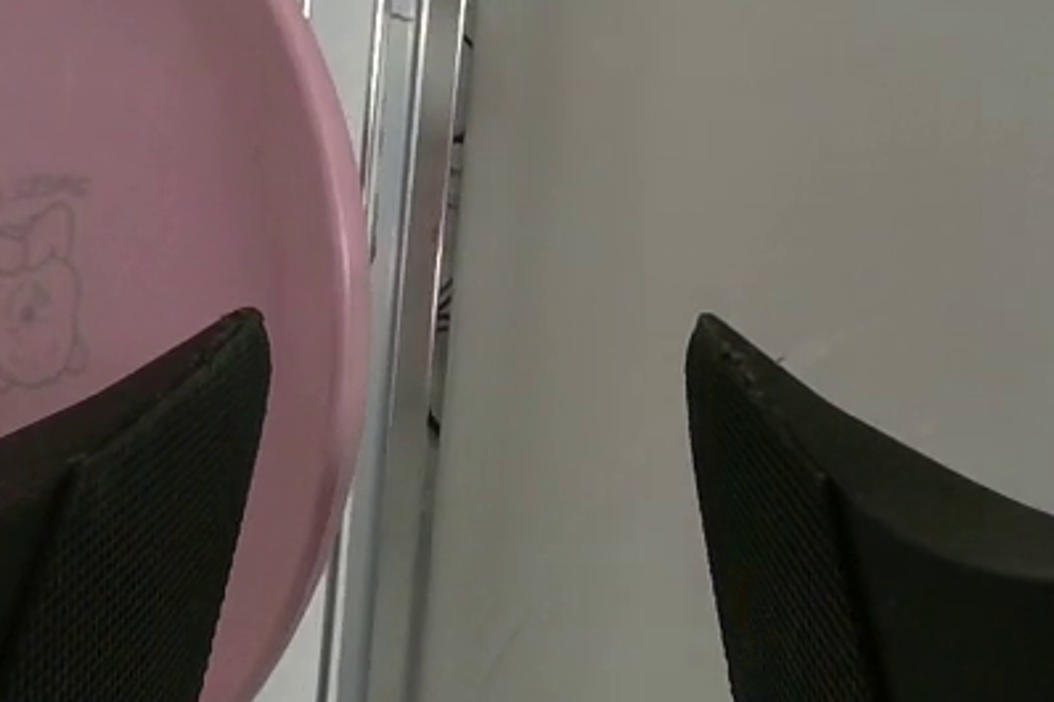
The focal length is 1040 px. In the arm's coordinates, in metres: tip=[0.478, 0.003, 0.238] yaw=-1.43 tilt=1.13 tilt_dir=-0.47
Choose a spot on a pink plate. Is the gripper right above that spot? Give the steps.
Pink plate: at (83, 46)
Where the gripper would land: (197, 292)
Gap right in the image ≈ -0.009 m
Gap up in the image ≈ 0.046 m
Image right, in the arm's axes = (cos(yaw), sin(yaw)) = (cos(-1.43), sin(-1.43)) = (0.140, -0.990)
Image up, in the arm's axes = (-sin(yaw), cos(yaw)) = (0.990, 0.140)
Move = gap right × image right + gap up × image up = -0.009 × (0.140, -0.990) + 0.046 × (0.990, 0.140) = (0.044, 0.015) m
Target = tip + move = (0.478, 0.003) + (0.044, 0.015) = (0.522, 0.018) m
Distance to move = √(0.044² + 0.015²) = 0.046 m
Lined up (within 0.02 m)? 0.046 ≥ 0.02, so no
